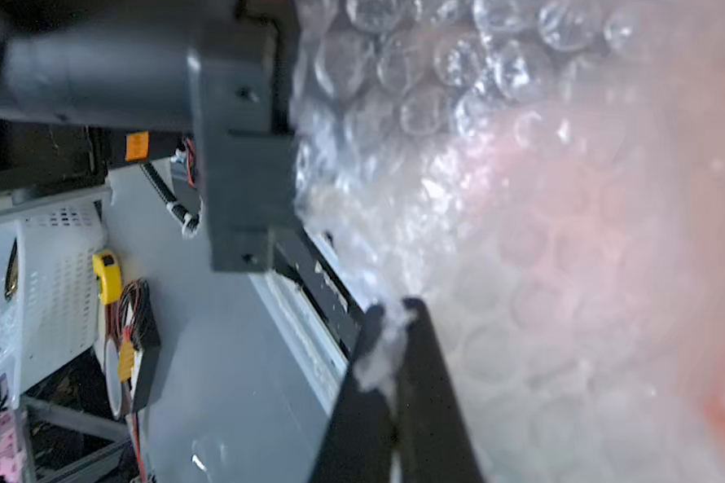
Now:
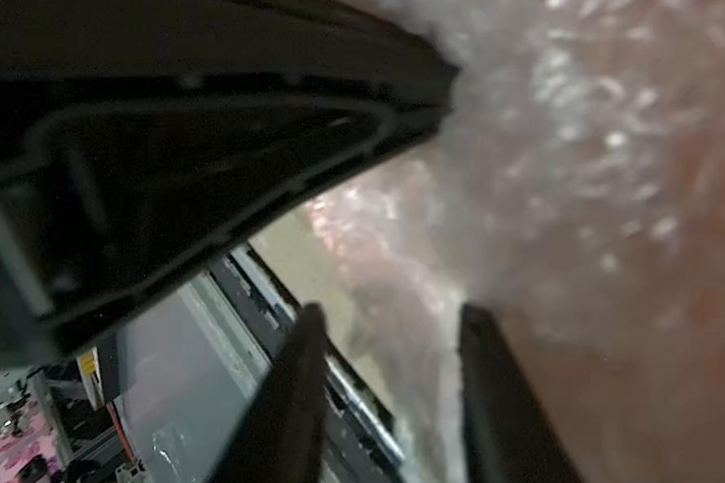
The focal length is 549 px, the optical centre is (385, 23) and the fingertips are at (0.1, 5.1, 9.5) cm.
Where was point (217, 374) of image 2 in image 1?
[292, 387]
